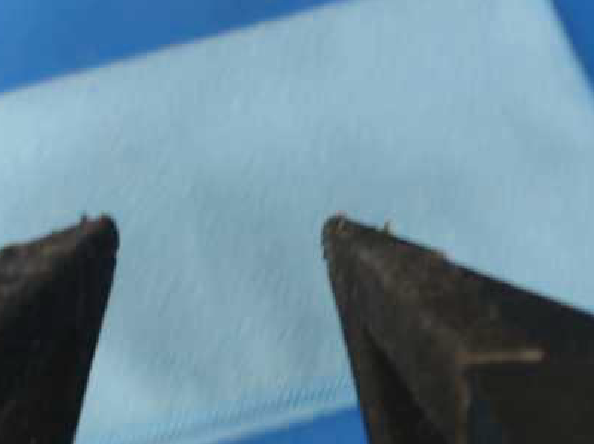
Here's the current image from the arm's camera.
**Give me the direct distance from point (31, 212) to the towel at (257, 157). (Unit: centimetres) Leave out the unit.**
8.1

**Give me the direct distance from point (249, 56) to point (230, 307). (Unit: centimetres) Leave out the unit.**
10.0

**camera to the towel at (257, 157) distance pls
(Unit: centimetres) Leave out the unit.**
33.8

